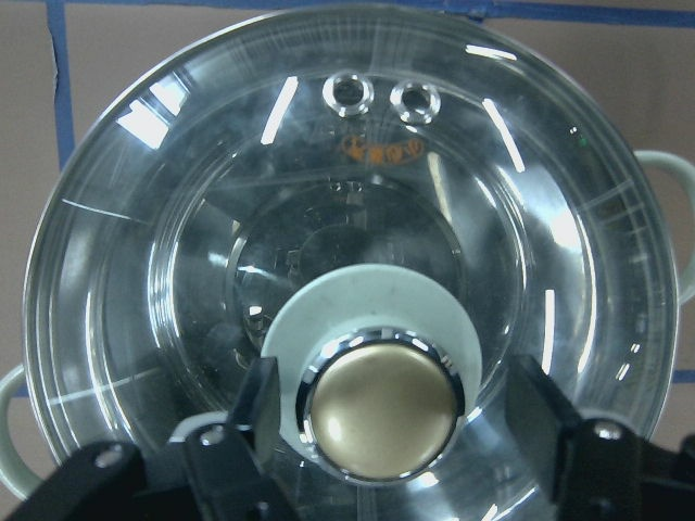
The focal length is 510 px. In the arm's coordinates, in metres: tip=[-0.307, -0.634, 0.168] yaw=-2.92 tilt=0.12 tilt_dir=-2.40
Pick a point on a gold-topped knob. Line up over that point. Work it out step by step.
Gold-topped knob: pixel (380, 406)
Where the gripper would land: (392, 382)
Offset right in the image ~ -0.008 m
Offset up in the image ~ 0.006 m (as if seen from straight overhead; perspective puts the point's pixel below the landing spot)
Image right, in the arm's axes = (cos(yaw), sin(yaw)) = (cos(-2.92), sin(-2.92)) = (-0.976, -0.220)
Image up, in the arm's axes = (-sin(yaw), cos(yaw)) = (0.220, -0.976)
Move = offset right * image right + offset up * image up = -0.008 * (-0.976, -0.220) + 0.006 * (0.220, -0.976) = (0.009, -0.004) m
Goal = tip + move = (-0.307, -0.634) + (0.009, -0.004) = (-0.298, -0.638) m
Distance to move = sqrt(0.009**2 + (-0.004)**2) = 0.010 m
Already lined up (within 0.02 m)? 0.010 < 0.02, so yes
